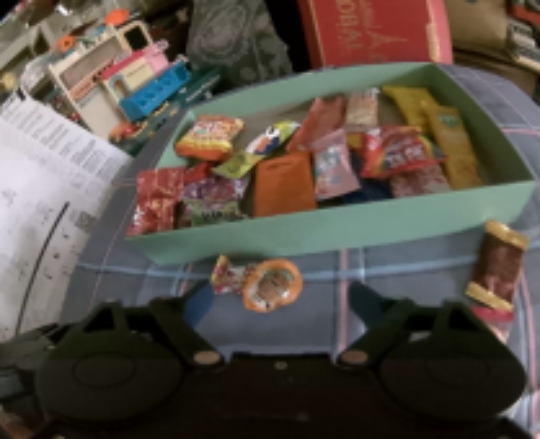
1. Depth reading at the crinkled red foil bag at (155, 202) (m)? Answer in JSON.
{"estimate_m": 0.227}
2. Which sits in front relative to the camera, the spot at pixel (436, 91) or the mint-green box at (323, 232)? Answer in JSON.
{"estimate": "mint-green box at (323, 232)"}
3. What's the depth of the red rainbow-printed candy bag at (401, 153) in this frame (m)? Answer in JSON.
{"estimate_m": 0.200}
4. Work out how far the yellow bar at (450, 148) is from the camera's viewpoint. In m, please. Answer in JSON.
{"estimate_m": 0.201}
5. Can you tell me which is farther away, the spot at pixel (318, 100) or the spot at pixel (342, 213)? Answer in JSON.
{"estimate": "spot at pixel (318, 100)"}
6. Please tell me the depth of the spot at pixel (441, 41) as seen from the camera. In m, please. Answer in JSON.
{"estimate_m": 0.351}
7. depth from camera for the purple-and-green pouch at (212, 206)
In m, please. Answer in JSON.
{"estimate_m": 0.222}
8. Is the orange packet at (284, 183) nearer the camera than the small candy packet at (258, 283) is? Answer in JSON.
{"estimate": false}
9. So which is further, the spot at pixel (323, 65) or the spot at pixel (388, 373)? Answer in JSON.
{"estimate": "spot at pixel (323, 65)"}
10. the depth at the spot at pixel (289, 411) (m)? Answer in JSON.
{"estimate_m": 0.039}
